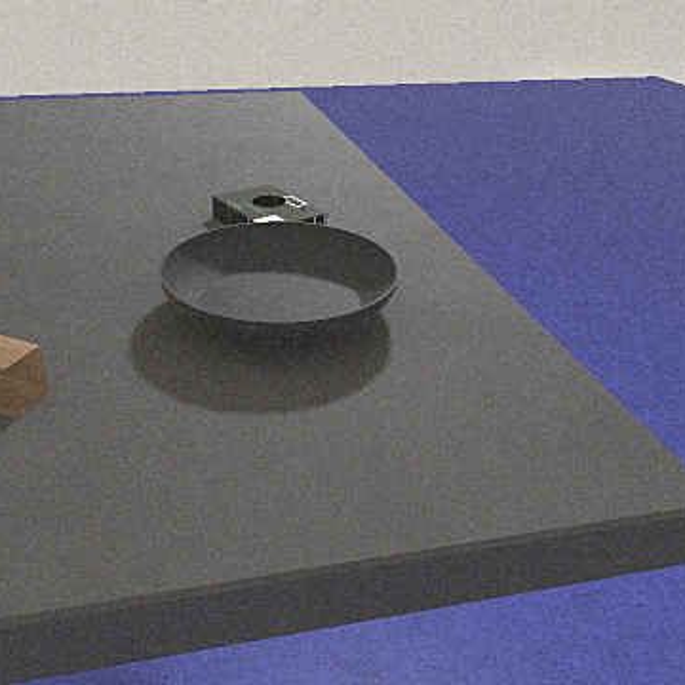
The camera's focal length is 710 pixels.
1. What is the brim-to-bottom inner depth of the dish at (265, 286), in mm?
21 millimeters
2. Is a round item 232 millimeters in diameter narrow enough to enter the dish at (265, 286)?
no
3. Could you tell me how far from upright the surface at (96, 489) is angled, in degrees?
90 deg
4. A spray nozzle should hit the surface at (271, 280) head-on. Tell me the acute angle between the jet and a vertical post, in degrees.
0 deg
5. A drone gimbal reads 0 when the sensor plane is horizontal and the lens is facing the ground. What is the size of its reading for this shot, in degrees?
59 deg
